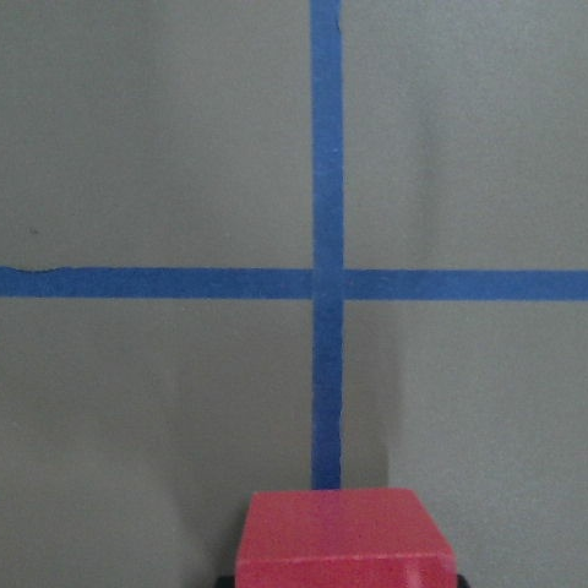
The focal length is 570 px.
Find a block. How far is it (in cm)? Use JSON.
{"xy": [375, 538], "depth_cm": 14.0}
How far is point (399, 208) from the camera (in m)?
0.186
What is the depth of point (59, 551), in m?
0.192
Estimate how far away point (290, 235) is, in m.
0.186
